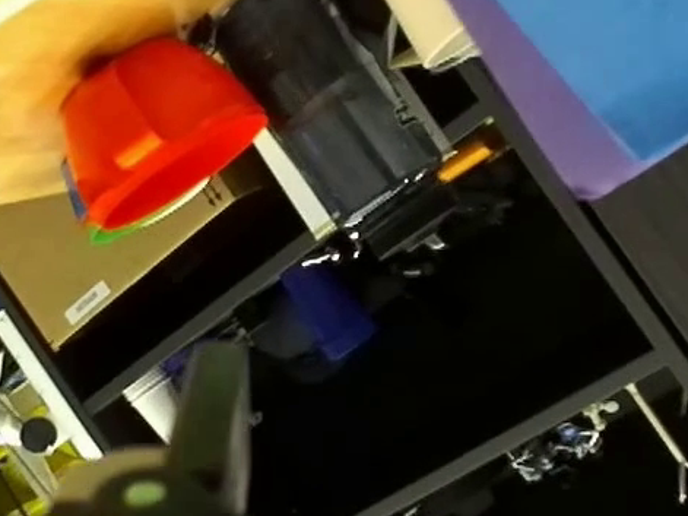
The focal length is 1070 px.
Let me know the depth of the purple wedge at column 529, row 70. The camera is separated from the purple wedge at column 529, row 70 by 0.19 meters.
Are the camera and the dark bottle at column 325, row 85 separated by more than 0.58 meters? Yes.
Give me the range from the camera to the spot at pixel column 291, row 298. Looking through the camera, the spot at pixel column 291, row 298 is about 1.55 meters away.
